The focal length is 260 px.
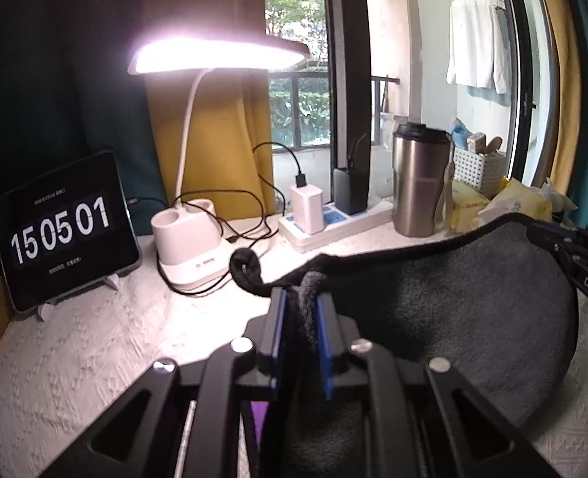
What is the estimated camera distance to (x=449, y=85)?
1.684 meters

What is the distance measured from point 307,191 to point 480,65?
177.5 centimetres

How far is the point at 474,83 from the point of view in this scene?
1156mm

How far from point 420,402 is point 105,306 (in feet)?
1.139

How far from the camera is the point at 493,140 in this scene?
39.3 centimetres

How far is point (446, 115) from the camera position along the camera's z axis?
6.217 ft

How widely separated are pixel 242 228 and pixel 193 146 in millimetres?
154

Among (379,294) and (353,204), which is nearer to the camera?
(379,294)

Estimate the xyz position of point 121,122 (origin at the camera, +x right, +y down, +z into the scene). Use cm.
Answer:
(-25.5, -16.8, 28.0)

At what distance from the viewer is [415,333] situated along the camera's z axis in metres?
0.124

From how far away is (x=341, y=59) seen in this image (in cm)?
41.5

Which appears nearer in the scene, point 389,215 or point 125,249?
point 125,249

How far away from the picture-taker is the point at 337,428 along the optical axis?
0.086m

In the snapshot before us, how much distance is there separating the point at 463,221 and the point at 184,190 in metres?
0.432

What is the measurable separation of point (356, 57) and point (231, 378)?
21.67 inches

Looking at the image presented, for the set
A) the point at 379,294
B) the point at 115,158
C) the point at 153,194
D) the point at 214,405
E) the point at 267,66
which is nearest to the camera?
the point at 214,405

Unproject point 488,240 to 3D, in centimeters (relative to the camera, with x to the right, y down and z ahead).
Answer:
(17.1, 0.3, 17.7)

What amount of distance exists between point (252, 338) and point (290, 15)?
2.700 metres

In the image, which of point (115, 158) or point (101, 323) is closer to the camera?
point (101, 323)

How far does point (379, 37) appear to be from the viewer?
180.7 centimetres

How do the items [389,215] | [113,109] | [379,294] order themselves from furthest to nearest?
[389,215] > [113,109] > [379,294]

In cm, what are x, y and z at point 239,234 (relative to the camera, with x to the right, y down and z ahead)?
(-8.5, -0.7, 39.3)

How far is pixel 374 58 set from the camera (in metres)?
2.009
